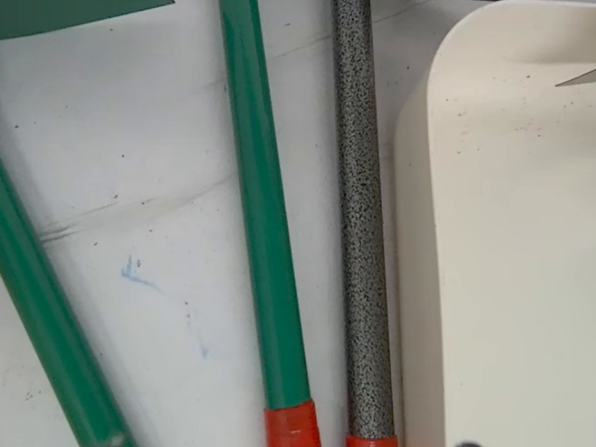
**Question:** What distance separates the green hoes seen at [17, 247] from the camera?
**Answer:** 10.4 inches

**Question:** If I'm looking through this camera, how far away is the speckled grey hoe seen at [362, 201]?
**Answer:** 11.9 inches

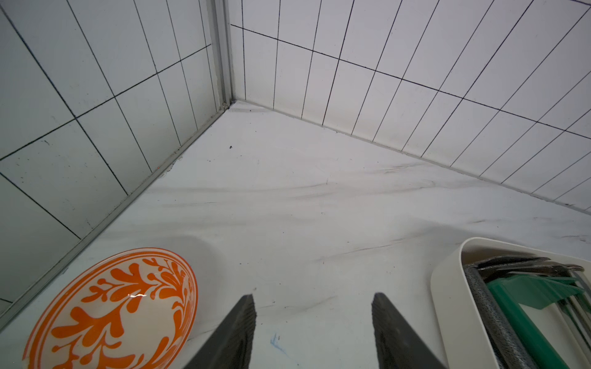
**Question:** What distance separates the orange-patterned plate seen at [121, 310] from the camera?
**Answer:** 7.9 inches

**Question:** If I'm looking through this camera, how far away is the green shaft seen at [517, 323]?
**Answer:** 9.2 inches

